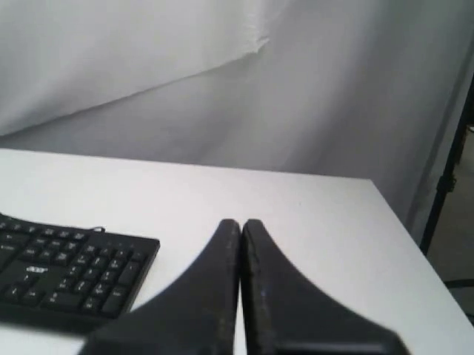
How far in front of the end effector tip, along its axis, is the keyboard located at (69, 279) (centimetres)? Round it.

23 cm

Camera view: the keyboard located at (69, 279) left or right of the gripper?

Left

